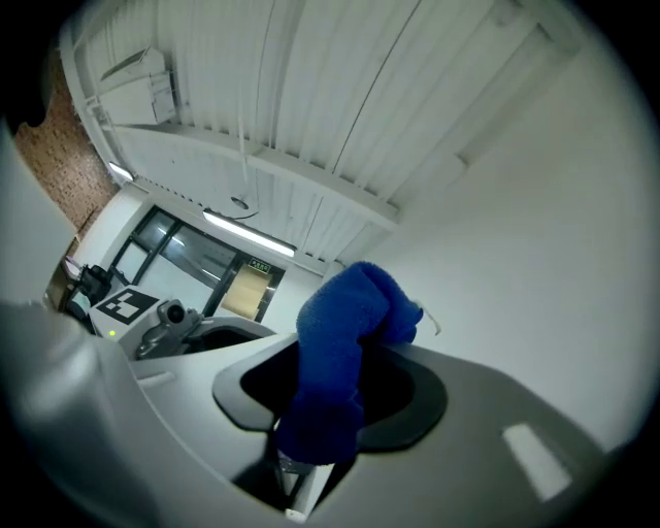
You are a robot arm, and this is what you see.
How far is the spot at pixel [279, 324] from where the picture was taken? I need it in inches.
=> roughly 83.6 in
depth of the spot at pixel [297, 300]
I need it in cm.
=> roughly 234.3 cm
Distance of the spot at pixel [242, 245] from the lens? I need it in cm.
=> roughly 253.2 cm
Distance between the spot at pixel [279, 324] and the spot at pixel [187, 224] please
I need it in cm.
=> roughly 278.3 cm
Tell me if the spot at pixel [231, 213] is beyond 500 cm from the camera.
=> no
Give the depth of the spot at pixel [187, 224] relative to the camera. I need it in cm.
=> roughly 249.3 cm
